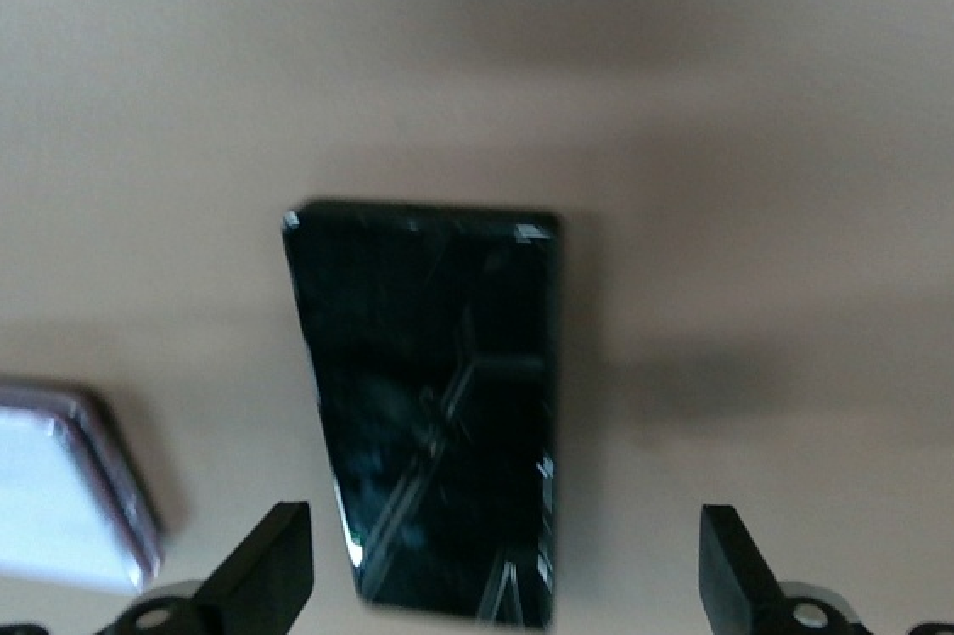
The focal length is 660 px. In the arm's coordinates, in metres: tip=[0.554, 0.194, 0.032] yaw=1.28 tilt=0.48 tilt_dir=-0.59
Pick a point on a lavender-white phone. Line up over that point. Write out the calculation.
Lavender-white phone: pixel (60, 476)
Going straight down, the gripper lands at: (525, 443)
Offset right in the image ≈ -0.156 m
Offset up in the image ≈ -0.028 m
Image right, in the arm's axes = (cos(yaw), sin(yaw)) = (cos(1.28), sin(1.28)) = (0.287, 0.958)
Image up, in the arm's axes = (-sin(yaw), cos(yaw)) = (-0.958, 0.287)
Move = offset right × image right + offset up × image up = -0.156 × (0.287, 0.958) + (-0.028) × (-0.958, 0.287) = (-0.018, -0.157) m
New position = tip + move = (0.554, 0.194) + (-0.018, -0.157) = (0.536, 0.037) m
Distance to move = √((-0.018)² + (-0.157)²) = 0.158 m
Lined up to begin with (within 0.02 m)? 0.158 ≥ 0.02, so no
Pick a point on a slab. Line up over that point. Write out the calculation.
Slab: pixel (433, 416)
Going straight down, the gripper lands at: (525, 443)
Offset right in the image ≈ -0.026 m
Offset up in the image ≈ 0.007 m
Image right, in the arm's axes = (cos(yaw), sin(yaw)) = (cos(1.28), sin(1.28)) = (0.287, 0.958)
Image up, in the arm's axes = (-sin(yaw), cos(yaw)) = (-0.958, 0.287)
Move = offset right × image right + offset up × image up = -0.026 × (0.287, 0.958) + 0.007 × (-0.958, 0.287) = (-0.014, -0.023) m
New position = tip + move = (0.554, 0.194) + (-0.014, -0.023) = (0.540, 0.171) m
Distance to move = √((-0.014)² + (-0.023)²) = 0.027 m
Lined up to begin with (within 0.02 m)? 0.027 ≥ 0.02, so no
